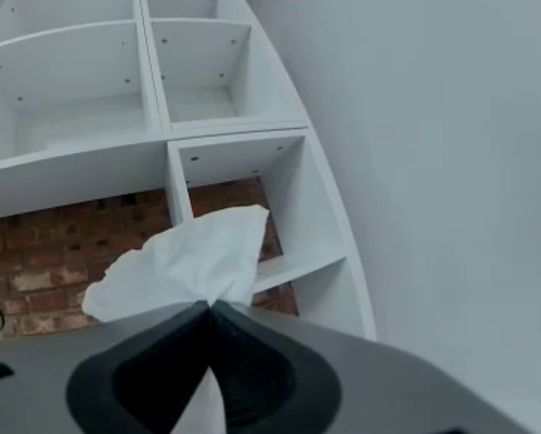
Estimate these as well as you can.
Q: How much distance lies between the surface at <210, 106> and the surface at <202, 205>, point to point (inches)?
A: They're about 12.5 inches apart.
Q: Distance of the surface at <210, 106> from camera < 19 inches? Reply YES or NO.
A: NO.
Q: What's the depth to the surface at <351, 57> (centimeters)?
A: That's 53.9 centimeters.
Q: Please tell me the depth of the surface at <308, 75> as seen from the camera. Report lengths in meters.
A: Its depth is about 0.679 meters.
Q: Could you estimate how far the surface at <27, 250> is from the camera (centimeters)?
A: Roughly 37.1 centimeters from the viewpoint.
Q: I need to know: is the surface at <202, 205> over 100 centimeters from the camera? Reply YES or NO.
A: NO.
